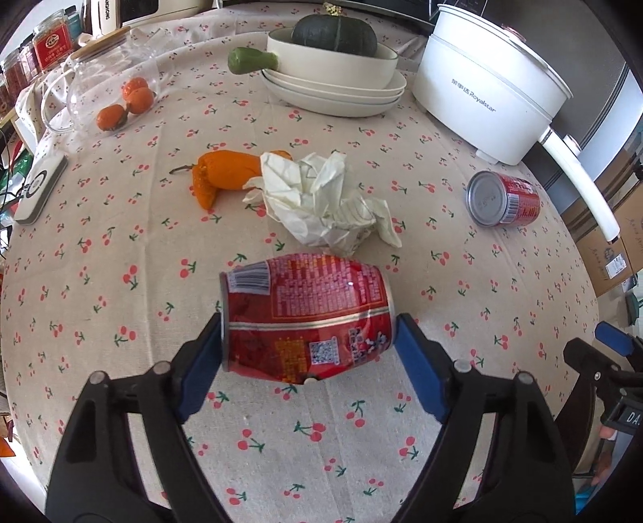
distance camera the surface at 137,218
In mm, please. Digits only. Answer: 156
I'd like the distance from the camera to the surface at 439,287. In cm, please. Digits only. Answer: 15.6
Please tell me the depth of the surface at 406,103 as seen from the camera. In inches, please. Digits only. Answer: 11.5
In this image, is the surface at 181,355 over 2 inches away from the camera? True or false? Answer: true
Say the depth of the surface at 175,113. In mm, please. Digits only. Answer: 223
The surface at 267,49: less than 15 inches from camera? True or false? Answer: true
